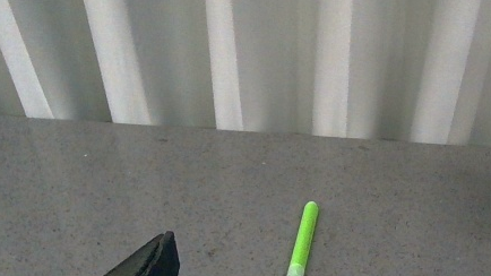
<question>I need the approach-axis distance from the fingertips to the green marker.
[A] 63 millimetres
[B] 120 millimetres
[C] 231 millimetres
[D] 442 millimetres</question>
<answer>[C] 231 millimetres</answer>
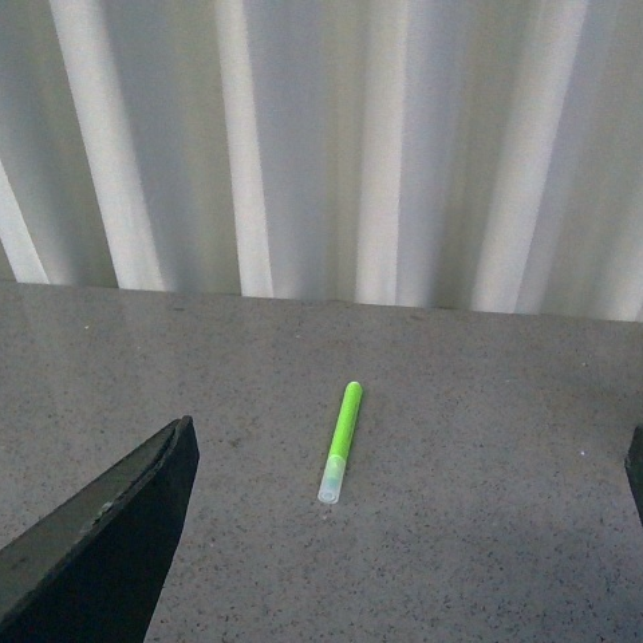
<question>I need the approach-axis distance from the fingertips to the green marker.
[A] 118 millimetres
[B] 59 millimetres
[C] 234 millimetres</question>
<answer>[C] 234 millimetres</answer>
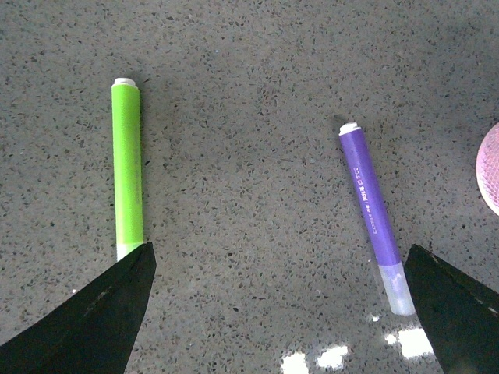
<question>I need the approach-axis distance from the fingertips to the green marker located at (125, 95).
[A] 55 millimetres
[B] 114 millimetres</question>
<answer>[B] 114 millimetres</answer>
